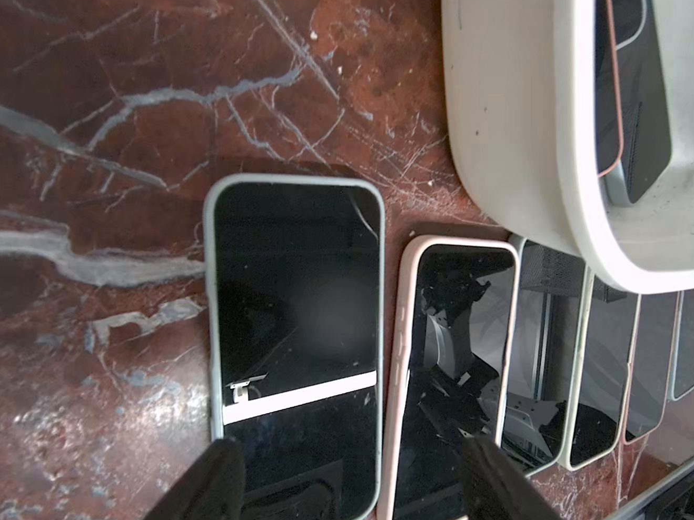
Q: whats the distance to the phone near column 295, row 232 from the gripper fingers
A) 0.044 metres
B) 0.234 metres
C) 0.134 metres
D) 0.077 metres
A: D
